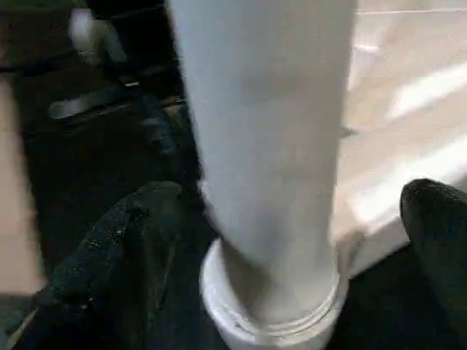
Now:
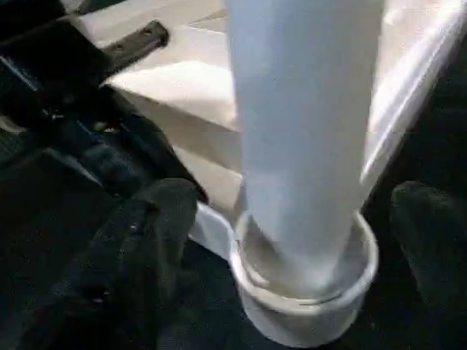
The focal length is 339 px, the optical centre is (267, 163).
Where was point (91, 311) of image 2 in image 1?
on the gripper
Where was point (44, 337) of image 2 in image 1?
on the gripper
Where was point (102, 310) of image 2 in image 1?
on the gripper
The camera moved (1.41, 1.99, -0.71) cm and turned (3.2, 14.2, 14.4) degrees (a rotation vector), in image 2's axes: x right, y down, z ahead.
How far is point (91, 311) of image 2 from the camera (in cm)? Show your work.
In image 1: it moves with the camera, so can't triangulate
Depth by eye ≈ 5.4 cm
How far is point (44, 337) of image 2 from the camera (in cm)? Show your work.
In image 1: it moves with the camera, so can't triangulate
Depth by eye ≈ 5.0 cm
